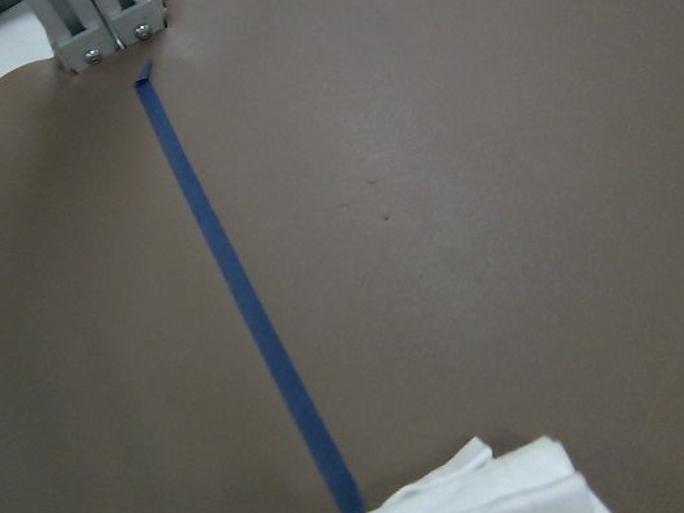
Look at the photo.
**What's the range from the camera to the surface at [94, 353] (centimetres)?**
~27 cm.

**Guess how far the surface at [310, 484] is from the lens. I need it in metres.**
~0.23 m.

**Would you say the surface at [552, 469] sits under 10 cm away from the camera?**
No.

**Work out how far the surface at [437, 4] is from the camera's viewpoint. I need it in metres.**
~0.34 m.

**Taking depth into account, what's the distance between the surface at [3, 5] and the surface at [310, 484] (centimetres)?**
~57 cm.

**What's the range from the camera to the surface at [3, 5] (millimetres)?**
~566 mm.

